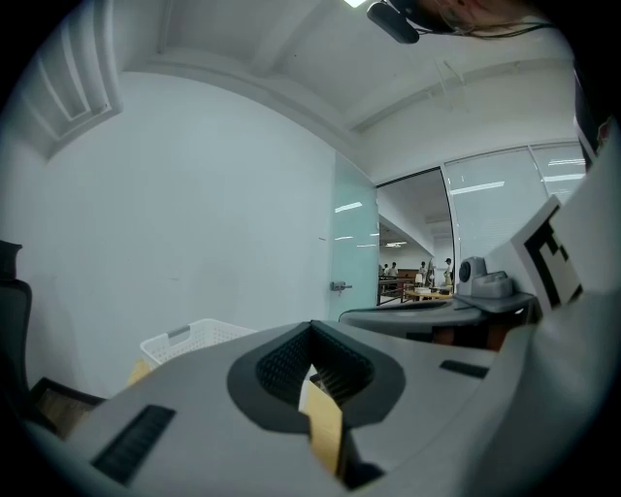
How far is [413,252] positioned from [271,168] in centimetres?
435.1

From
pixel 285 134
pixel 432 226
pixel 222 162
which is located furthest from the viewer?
pixel 432 226

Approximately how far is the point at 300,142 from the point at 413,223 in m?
3.615

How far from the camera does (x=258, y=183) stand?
37.55 inches

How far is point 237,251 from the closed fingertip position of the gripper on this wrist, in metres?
0.880

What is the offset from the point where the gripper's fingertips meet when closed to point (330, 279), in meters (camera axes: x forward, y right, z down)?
(1.241, 0.187, 0.225)

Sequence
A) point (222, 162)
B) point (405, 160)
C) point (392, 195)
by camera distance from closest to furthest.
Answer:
point (222, 162) → point (405, 160) → point (392, 195)

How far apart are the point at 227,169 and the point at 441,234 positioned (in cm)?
570.3

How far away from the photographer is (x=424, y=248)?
12.217 feet

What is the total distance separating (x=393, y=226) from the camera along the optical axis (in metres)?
2.788

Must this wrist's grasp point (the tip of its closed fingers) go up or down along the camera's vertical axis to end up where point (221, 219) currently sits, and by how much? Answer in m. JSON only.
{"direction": "up", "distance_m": 0.234}

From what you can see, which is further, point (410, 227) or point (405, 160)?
point (410, 227)

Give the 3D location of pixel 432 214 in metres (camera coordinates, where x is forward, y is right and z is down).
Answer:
(3.388, 3.472, -1.006)

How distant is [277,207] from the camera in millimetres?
1044

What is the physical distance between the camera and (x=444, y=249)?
3722 millimetres

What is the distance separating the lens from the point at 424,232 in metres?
3.908

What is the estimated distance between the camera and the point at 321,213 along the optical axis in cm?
130.6

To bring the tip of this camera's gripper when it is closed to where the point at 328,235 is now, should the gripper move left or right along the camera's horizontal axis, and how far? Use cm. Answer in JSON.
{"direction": "right", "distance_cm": 16.7}

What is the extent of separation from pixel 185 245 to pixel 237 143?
30.45 inches

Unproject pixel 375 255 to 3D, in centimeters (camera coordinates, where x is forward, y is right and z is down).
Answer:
(173.7, 82.8, 7.9)

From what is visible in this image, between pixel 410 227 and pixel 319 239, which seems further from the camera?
pixel 410 227

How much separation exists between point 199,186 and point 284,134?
85.9 centimetres

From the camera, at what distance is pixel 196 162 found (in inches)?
27.35

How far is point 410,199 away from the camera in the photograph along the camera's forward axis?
9.878 ft

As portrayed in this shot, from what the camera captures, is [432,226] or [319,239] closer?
[319,239]

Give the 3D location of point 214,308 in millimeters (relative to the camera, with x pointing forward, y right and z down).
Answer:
(756, -566, 352)

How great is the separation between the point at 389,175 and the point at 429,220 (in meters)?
3.095
